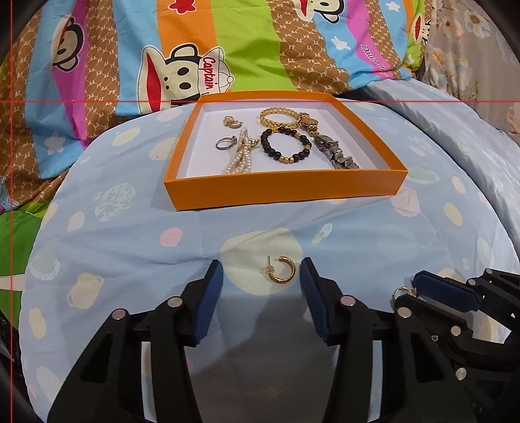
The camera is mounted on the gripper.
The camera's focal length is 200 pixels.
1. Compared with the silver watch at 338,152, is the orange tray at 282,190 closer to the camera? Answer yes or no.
Yes.
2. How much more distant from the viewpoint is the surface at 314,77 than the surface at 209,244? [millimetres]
Around 246 millimetres.
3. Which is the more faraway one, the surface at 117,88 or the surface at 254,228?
The surface at 117,88.
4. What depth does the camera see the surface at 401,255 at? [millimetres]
Around 124 millimetres.
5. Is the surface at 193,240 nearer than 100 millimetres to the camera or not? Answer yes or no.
No.
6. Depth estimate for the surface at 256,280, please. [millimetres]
Around 118 millimetres.
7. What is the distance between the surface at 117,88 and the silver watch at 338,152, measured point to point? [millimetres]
Around 478 millimetres.
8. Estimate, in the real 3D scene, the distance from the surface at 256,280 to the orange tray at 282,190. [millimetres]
Around 67 millimetres.
